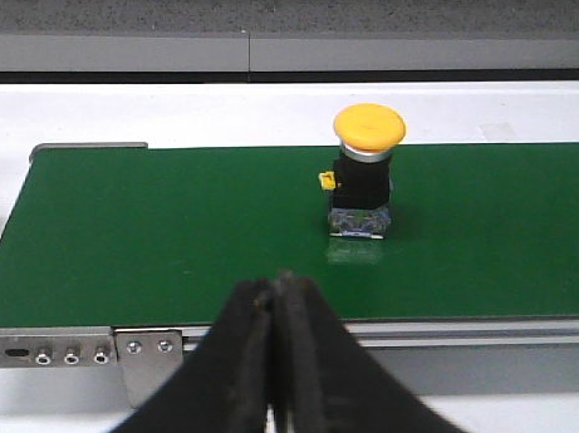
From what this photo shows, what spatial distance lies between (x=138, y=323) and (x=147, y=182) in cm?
11.1

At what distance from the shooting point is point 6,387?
0.362 metres

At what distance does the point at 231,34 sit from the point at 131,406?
36.0cm

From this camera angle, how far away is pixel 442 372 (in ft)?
1.258

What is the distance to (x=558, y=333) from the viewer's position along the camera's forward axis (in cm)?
33.4

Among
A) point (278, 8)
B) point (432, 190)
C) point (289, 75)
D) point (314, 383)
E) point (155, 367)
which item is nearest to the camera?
point (314, 383)

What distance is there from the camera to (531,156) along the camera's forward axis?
0.429 meters

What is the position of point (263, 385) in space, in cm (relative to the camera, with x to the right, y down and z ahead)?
(-0.4, 2.4, 8.8)

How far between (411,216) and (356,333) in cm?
9.0

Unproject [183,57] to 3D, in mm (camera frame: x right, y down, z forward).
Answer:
(-104, -157, 595)

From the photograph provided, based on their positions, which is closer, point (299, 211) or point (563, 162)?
point (299, 211)

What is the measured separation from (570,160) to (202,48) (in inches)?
13.46

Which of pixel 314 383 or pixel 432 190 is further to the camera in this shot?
pixel 432 190

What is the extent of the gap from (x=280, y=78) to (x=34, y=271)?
0.355 m

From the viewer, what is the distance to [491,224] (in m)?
0.377

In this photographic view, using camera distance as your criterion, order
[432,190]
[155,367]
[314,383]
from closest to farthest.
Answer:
[314,383]
[155,367]
[432,190]

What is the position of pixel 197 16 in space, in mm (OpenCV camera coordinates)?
(-85, -185, 559)

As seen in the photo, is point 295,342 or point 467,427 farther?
point 467,427

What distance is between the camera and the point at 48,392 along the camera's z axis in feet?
1.185

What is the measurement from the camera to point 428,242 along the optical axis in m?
0.364

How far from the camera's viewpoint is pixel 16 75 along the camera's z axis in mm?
598

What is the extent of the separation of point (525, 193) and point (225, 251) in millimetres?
195

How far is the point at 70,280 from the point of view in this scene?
1.094 feet
